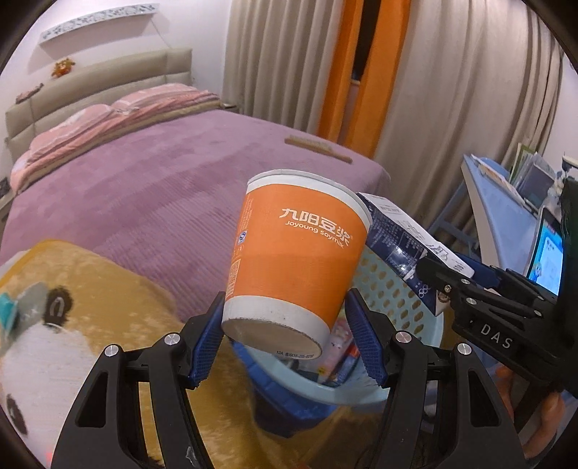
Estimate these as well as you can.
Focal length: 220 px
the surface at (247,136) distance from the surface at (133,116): 81.7 centimeters.
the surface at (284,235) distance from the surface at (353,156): 103.9 centimeters.
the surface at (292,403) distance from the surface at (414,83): 169.6 centimeters.
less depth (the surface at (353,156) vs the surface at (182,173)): The surface at (182,173).
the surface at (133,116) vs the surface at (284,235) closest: The surface at (284,235).
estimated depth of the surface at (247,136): 101.1 centimeters.
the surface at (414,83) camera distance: 101.3 centimeters.
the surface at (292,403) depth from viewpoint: 32.3 centimeters.
